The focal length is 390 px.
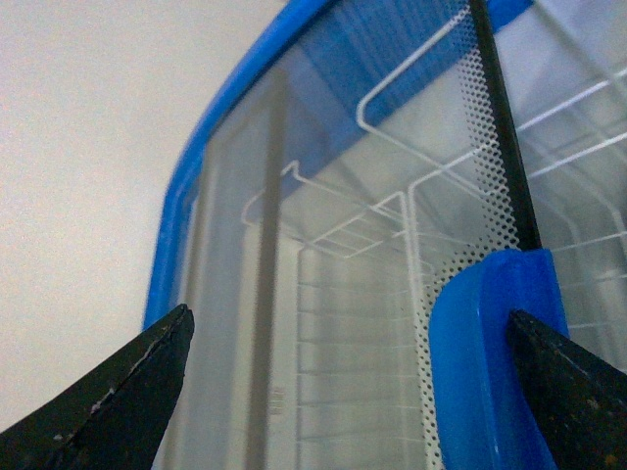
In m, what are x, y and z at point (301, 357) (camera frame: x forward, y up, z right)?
(0.526, -0.158, -0.016)

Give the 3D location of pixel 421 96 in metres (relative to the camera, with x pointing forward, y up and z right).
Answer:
(0.288, 0.107, 0.080)

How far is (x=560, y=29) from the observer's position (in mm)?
223

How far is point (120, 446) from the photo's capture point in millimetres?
71

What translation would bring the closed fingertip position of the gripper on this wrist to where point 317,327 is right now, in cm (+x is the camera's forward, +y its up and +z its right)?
(45.3, -10.2, -0.2)

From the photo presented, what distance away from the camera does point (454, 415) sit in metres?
0.094

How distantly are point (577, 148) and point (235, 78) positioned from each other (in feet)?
0.966

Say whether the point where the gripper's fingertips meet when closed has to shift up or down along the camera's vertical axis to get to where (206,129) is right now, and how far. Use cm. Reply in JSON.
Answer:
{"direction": "up", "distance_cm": 13.9}

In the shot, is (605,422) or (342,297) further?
(342,297)

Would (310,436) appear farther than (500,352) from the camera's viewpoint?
Yes

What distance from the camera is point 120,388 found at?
69 millimetres

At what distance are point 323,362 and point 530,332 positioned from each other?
0.478 meters

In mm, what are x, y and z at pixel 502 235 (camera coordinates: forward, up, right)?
(125, 2, 61)

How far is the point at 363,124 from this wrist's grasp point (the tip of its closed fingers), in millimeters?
245

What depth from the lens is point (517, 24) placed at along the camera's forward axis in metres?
0.224

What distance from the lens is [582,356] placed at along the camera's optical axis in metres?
0.080

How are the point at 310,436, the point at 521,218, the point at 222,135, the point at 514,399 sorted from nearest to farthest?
the point at 514,399 → the point at 521,218 → the point at 222,135 → the point at 310,436

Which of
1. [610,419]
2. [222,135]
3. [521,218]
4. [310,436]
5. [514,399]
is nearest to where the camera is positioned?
[610,419]

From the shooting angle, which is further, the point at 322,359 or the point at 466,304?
the point at 322,359

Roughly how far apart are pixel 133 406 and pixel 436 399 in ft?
0.233

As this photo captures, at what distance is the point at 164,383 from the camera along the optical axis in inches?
3.34

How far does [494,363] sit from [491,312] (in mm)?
12

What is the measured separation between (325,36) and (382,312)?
395 mm

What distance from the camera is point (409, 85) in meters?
0.281

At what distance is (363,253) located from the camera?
23.67 inches

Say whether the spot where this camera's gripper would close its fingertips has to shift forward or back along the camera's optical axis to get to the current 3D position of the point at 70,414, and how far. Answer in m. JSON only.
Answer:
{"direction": "back", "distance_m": 0.039}

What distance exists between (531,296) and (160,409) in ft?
0.315
